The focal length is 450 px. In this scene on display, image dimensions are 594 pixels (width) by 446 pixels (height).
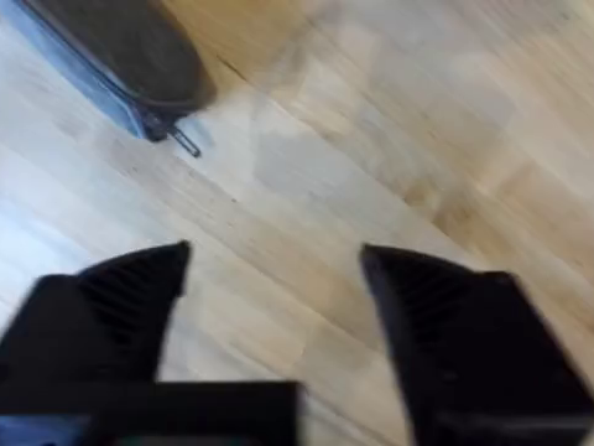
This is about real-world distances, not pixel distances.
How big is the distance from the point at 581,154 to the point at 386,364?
25.8 centimetres

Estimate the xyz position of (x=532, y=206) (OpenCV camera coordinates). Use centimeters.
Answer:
(19.9, -1.4, 39.5)

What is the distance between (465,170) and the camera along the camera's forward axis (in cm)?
38.5

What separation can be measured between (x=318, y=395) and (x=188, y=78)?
1.128ft

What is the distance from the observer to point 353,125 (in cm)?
37.5

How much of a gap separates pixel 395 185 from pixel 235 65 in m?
0.167

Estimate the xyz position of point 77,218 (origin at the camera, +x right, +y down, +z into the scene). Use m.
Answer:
(-0.210, -0.004, 0.422)

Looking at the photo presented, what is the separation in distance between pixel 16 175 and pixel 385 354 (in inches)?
15.58

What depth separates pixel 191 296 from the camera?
44.8 centimetres

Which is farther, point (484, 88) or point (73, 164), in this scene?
point (73, 164)

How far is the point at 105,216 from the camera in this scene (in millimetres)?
419

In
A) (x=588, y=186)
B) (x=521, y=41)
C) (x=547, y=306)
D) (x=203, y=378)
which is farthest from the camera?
(x=203, y=378)

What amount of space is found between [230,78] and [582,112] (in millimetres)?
277

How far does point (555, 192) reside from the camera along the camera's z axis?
39.0cm

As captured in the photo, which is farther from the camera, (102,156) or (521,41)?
(102,156)

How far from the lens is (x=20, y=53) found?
36.5 cm

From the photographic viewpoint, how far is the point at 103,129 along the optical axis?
386mm

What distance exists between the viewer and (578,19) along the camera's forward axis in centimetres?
33.8

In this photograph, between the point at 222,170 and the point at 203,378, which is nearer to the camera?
the point at 222,170

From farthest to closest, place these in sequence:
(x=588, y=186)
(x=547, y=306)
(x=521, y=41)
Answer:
1. (x=547, y=306)
2. (x=588, y=186)
3. (x=521, y=41)

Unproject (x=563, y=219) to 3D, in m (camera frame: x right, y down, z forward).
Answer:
(0.226, -0.003, 0.398)

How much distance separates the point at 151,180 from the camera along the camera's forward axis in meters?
0.402

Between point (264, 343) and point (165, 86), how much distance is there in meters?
0.270
